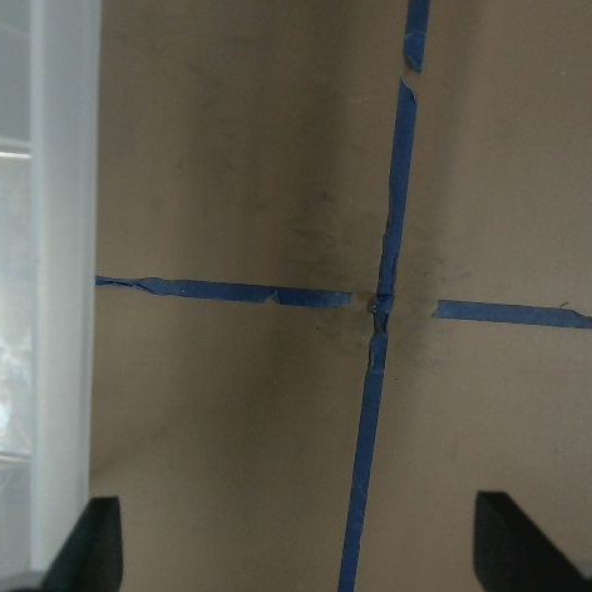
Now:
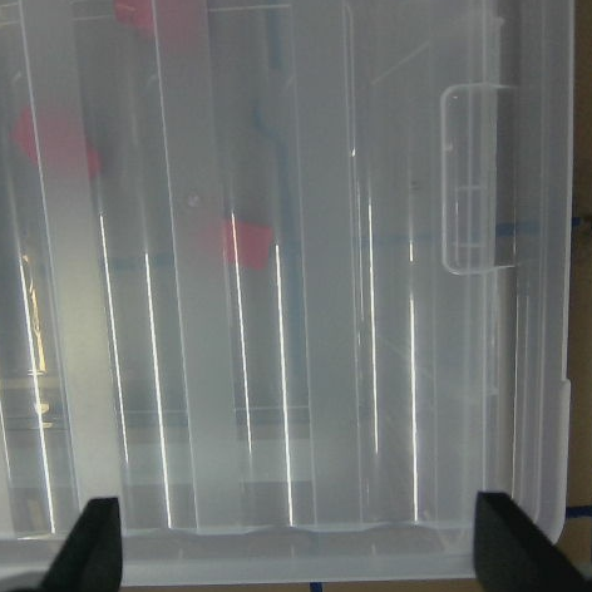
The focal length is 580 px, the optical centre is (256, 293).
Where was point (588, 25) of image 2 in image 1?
[400, 17]
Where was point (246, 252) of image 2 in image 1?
out of view
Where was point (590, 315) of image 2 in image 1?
[351, 424]
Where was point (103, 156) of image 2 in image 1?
out of view
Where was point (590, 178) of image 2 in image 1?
[373, 242]
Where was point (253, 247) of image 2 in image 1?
out of view
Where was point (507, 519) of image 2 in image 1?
on the gripper
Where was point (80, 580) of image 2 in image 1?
on the gripper
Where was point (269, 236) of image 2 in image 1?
out of view
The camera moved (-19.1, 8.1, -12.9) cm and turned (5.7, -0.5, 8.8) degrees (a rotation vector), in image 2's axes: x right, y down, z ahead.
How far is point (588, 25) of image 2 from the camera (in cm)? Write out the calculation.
Same point in image 1: (400, 17)
Lens distortion: small
Without the rotation = (400, 17) rotated by (-5.7, 0.5, -8.8) degrees = (361, 66)
Parallax in x = 361 - 588 = -227 px
Pixels from centre = 361 - 256 = 105 px
Depth = (focal length · move right - pixels from centre · move ahead) / parallax = (580 · (-19.1) - 105 · (-12.9)) / (-227) = (-11078 - (-1354.5)) / (-227) = -9723.5 / (-227) = 42.8 cm
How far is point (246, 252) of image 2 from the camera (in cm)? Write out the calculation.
Same point in image 1: out of view, so can't triangulate
Estimated depth ≈ 34.7 cm
